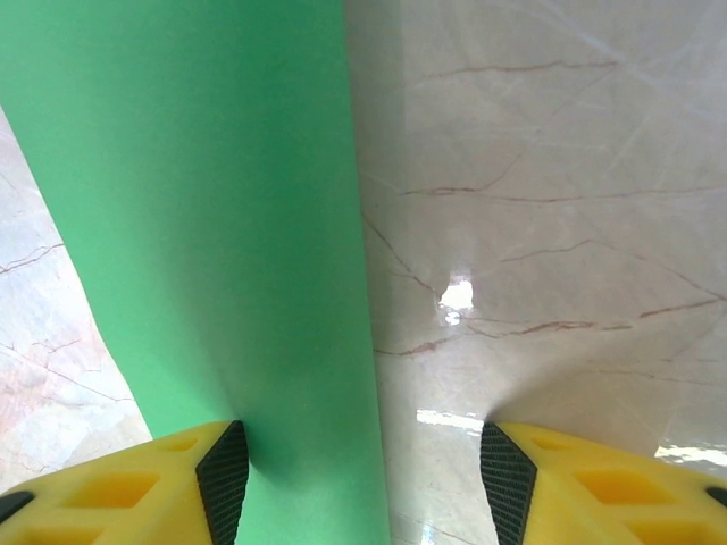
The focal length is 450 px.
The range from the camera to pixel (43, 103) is 4 inches.
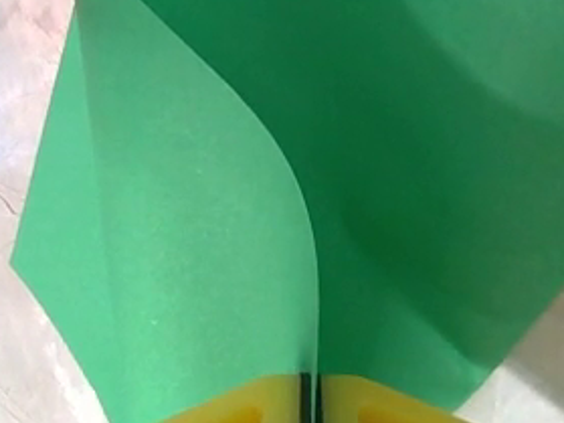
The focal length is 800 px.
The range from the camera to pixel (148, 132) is 5 inches.
